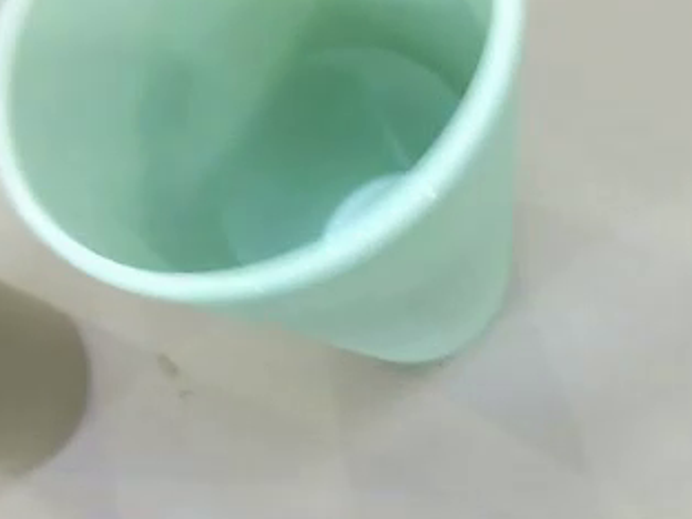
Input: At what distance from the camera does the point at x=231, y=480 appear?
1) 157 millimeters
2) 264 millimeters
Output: 2
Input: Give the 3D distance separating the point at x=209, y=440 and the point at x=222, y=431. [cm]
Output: 0.6 centimeters
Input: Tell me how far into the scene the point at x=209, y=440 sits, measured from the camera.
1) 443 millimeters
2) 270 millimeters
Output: 2
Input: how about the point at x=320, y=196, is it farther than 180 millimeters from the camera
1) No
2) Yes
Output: 2
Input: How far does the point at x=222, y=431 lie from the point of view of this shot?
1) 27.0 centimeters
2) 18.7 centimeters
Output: 1
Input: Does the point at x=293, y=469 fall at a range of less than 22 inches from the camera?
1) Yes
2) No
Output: 1
